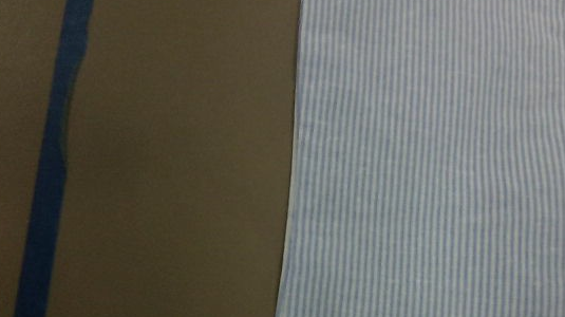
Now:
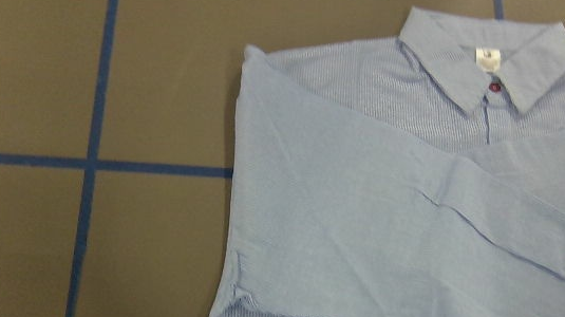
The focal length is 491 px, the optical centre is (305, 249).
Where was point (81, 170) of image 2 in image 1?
out of view
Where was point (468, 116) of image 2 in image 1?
out of view
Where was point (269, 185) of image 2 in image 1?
out of view
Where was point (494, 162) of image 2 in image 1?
out of view
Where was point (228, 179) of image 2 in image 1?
out of view
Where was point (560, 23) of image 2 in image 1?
out of view
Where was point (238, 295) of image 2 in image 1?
out of view
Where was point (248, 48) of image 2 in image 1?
out of view
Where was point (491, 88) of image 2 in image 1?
out of view
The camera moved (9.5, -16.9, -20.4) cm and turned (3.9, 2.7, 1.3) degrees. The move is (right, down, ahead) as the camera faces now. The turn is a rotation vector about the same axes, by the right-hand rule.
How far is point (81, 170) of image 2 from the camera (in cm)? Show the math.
Match in image 1: out of view, so can't triangulate
Depth by eye ≈ 43.2 cm
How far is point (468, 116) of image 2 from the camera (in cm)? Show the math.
Match in image 1: out of view, so can't triangulate
Depth by eye ≈ 48.9 cm
